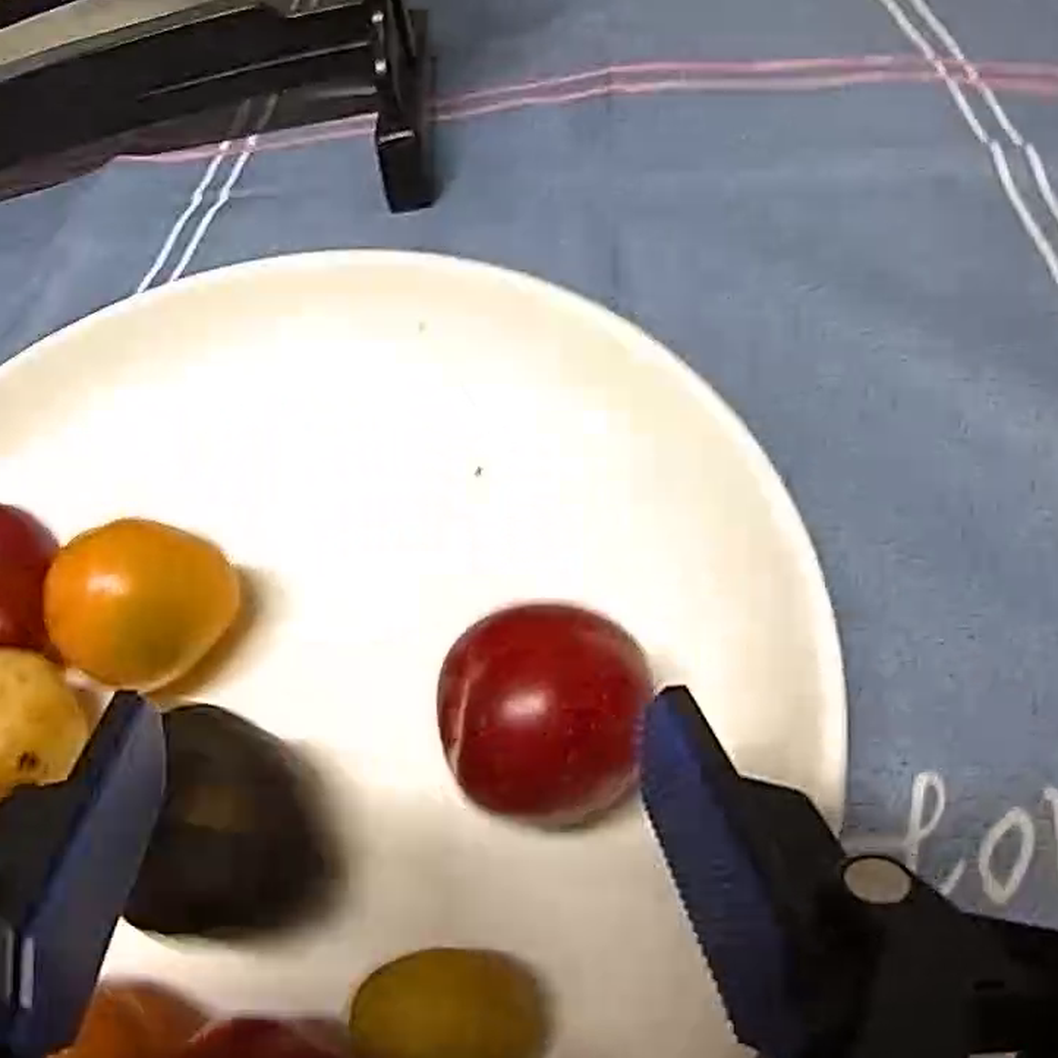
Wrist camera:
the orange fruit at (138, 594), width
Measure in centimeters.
4.0 cm.
